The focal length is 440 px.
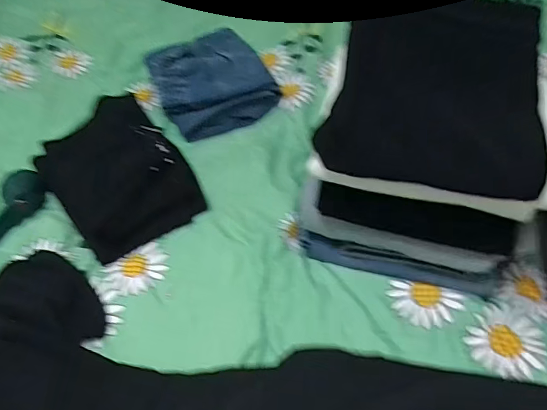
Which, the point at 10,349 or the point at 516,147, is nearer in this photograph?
the point at 516,147

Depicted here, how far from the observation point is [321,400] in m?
0.434

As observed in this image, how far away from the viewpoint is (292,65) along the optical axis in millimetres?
910

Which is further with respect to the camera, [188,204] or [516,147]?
[188,204]

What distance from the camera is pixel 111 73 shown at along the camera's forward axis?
35.60 inches

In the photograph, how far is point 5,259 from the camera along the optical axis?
65.4 centimetres

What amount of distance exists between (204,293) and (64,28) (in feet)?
2.478

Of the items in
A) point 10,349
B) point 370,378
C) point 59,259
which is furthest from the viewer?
point 59,259

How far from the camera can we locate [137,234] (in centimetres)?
67.8

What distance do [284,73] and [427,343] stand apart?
57.9 centimetres

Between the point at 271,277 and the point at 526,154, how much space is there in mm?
356

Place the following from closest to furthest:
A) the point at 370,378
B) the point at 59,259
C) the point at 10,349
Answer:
1. the point at 370,378
2. the point at 10,349
3. the point at 59,259

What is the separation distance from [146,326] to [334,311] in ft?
0.882

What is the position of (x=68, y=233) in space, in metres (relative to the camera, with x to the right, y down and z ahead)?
(-0.333, 0.047, 0.688)

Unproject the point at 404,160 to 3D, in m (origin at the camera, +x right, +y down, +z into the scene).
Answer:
(0.145, -0.050, 0.498)

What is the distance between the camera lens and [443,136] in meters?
0.487

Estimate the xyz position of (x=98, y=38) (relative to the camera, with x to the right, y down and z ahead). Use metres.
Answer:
(-0.400, -0.381, 0.971)

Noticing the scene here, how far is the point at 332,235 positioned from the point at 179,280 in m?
0.236

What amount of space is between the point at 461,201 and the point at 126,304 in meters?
0.470

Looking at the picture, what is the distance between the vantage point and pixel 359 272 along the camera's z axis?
2.169ft

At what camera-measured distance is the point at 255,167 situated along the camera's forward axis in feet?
2.476

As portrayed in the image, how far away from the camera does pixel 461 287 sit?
2.083 feet

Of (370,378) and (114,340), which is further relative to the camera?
(114,340)
